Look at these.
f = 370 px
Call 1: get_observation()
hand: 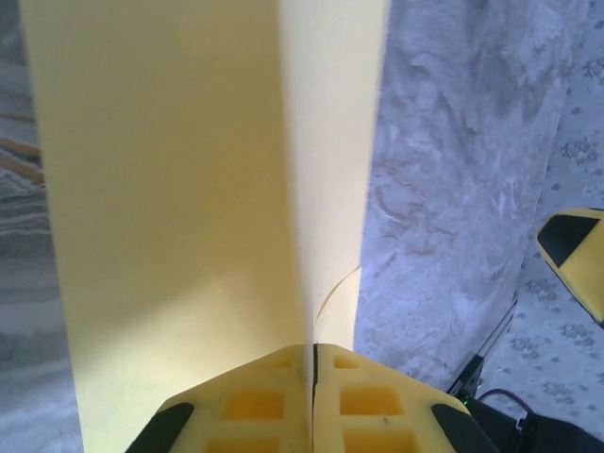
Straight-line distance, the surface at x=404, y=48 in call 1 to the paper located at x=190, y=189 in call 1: 12.2 centimeters.
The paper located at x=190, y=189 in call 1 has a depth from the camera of 9.7 centimeters.
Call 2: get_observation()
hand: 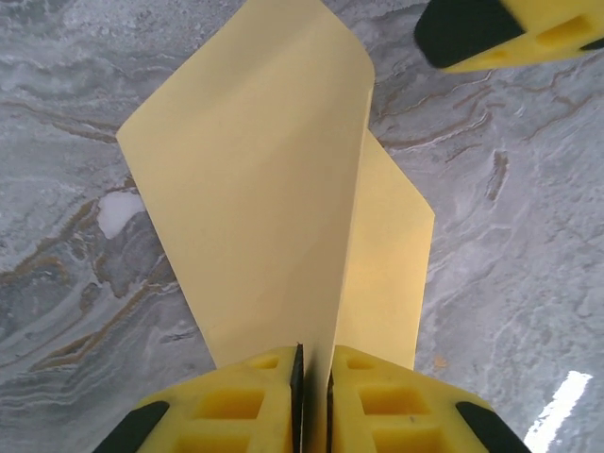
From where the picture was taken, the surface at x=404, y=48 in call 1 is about 16.4 centimeters away.
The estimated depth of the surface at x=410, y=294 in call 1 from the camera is 24.5 centimeters.
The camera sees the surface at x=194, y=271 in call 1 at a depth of 10.5 centimeters.
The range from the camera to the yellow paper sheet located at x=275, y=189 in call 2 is 14.4 centimeters.
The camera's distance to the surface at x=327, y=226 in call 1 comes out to 15.3 centimeters.
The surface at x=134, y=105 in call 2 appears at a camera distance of 16.3 centimeters.
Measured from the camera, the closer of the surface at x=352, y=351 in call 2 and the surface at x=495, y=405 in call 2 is the surface at x=352, y=351 in call 2.
